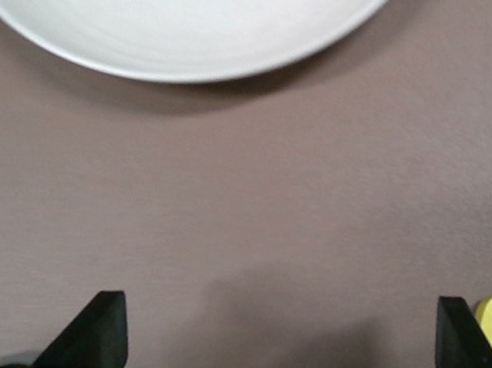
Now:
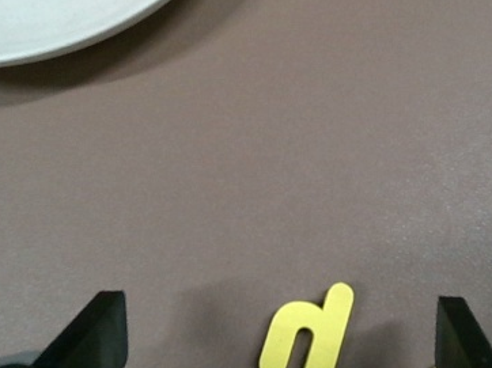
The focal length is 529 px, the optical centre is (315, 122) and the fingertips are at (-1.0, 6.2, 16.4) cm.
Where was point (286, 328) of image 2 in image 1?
out of view
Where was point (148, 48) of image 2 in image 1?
[336, 54]
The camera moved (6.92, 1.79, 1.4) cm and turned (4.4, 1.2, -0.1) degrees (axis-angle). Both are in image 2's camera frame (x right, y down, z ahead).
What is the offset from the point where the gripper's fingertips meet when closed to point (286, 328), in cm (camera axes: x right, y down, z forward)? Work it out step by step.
Same point in image 1: out of view, so can't triangulate
Depth ~ 16.6 cm
Right of the camera = (x - centre x) * depth / focal length = (286 - 315) * 16.6 / 529 = -0.9 cm
Down from the camera = (y - centre y) * depth / focal length = (328 - 122) * 16.6 / 529 = 6.5 cm
Offset = (right, down, depth) - fingertips = (-0.9, 6.5, 16.6) - (-1.0, 6.2, 16.4) = (0.1, 0.3, 0.2) cm
If I closed now, would that point be between the fingertips? yes
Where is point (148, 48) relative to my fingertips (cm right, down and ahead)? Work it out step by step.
Same point in image 1: (336, 54)
Lens distortion: small
Without the rotation = (336, 54) rotated by (-4.4, -1.2, 0.1) degrees = (325, 95)
Parallax in x = 325 - 148 = 177 px
Pixels from centre = 325 - 315 = 10 px
Depth = (focal length * move right - pixels from centre * move ahead) / parallax = (529 * 6.92 - 10 * 1.4) / 177 = (3660.68 - 14) / 177 = 3646.68 / 177 = 20.6 cm
Right of the camera = (x - centre x) * depth / focal length = (148 - 315) * 20.6 / 529 = -6.5 cm
Down from the camera = (y - centre y) * depth / focal length = (48 - 122) * 20.6 / 529 = -2.9 cm
Offset = (right, down, depth) - fingertips = (-6.5, -2.9, 20.6) - (-1.0, 6.2, 16.4) = (-5.5, -9.1, 4.2) cm
If I closed now, would that point be between the fingertips? no
